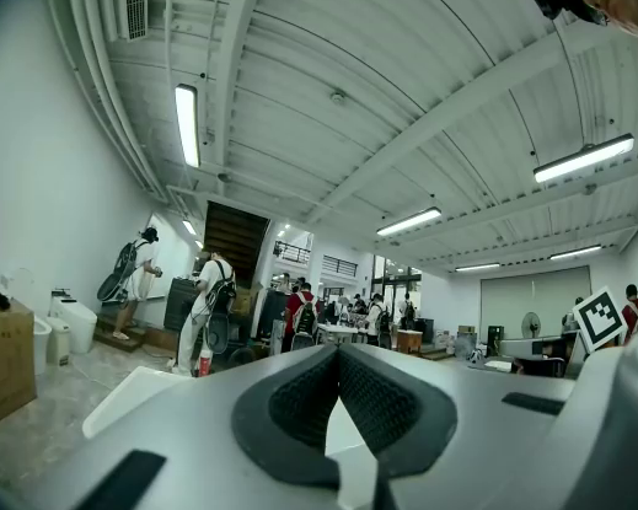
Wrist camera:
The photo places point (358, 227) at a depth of 3.83 meters.
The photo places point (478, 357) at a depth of 3.64 meters.
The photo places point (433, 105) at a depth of 1.15 meters.
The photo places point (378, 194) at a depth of 2.61 meters.
